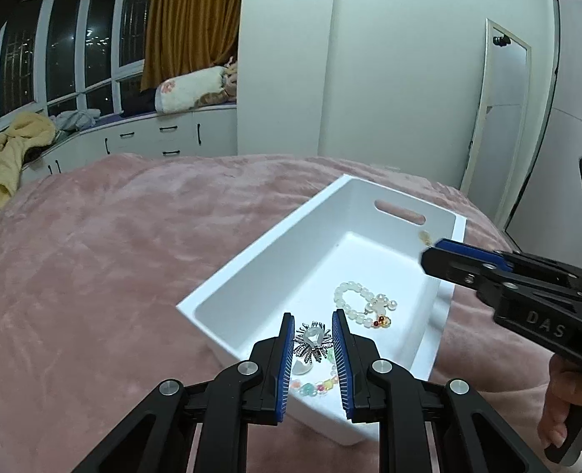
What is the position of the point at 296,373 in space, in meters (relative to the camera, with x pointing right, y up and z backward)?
(0.004, -0.135, -0.229)

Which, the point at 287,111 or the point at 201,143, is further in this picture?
the point at 201,143

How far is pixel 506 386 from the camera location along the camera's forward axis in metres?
0.173

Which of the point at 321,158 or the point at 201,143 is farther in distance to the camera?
the point at 201,143

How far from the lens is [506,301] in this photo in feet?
0.259

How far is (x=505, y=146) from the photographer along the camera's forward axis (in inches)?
47.13

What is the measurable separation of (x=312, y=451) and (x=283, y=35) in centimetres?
122.2

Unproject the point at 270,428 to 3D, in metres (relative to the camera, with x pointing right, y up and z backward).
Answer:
(-0.022, -0.168, -0.180)

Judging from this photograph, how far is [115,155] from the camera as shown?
0.600 meters

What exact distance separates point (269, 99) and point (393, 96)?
0.584m

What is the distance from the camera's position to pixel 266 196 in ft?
1.562

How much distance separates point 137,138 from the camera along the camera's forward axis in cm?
143.0

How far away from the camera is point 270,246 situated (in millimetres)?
240

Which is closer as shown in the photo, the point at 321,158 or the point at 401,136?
the point at 321,158

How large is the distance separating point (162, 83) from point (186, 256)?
149.5cm

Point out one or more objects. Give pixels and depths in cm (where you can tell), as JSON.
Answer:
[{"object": "colourful bead bracelet", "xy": [316, 388]}, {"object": "white pearl bracelet", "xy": [357, 301]}, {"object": "silver spiky brooch", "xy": [313, 341]}, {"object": "pink blanket", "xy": [98, 260], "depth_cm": 32.9}, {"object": "white bin", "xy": [265, 256], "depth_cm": 23.8}]

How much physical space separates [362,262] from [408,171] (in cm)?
111.7

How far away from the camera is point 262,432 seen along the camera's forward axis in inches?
6.96
